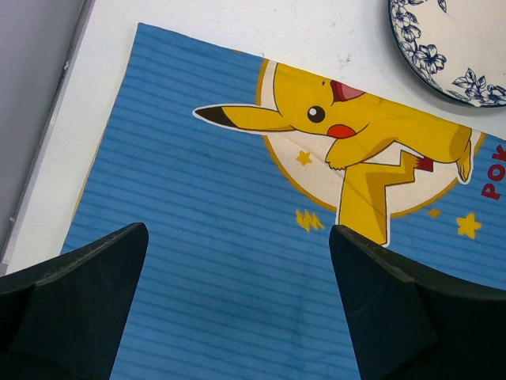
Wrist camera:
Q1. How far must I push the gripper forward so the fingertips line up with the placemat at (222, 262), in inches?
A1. 2.6 inches forward.

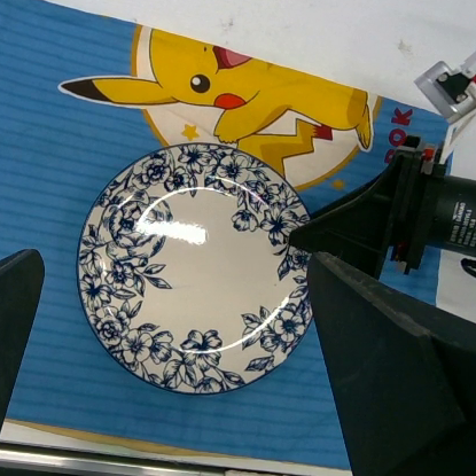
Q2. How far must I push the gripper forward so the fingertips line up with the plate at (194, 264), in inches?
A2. 5.3 inches forward.

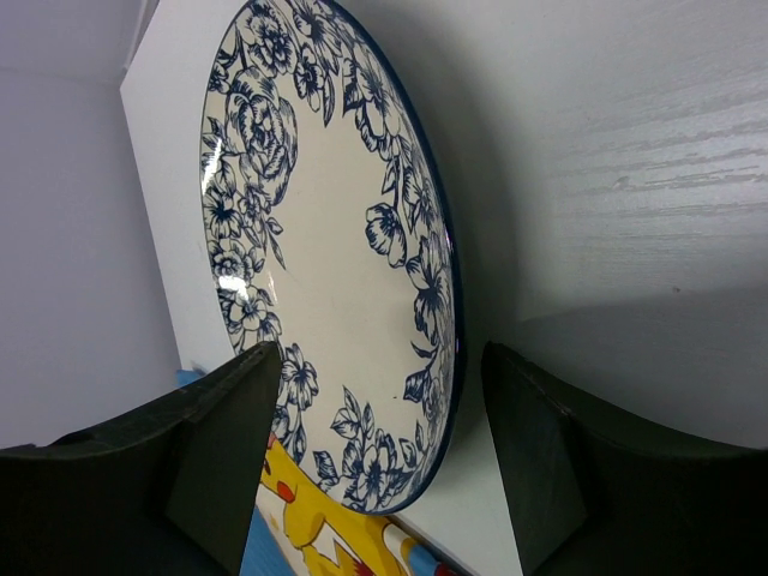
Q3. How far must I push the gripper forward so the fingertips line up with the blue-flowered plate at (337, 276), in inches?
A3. 2.3 inches forward.

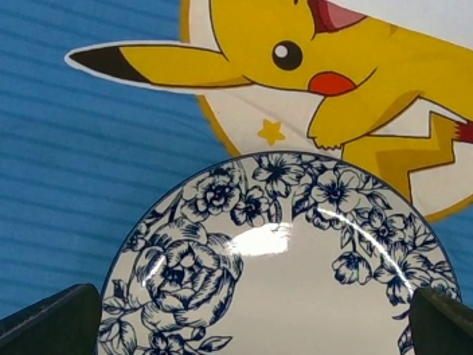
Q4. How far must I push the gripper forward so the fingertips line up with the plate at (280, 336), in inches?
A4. 2.8 inches forward.

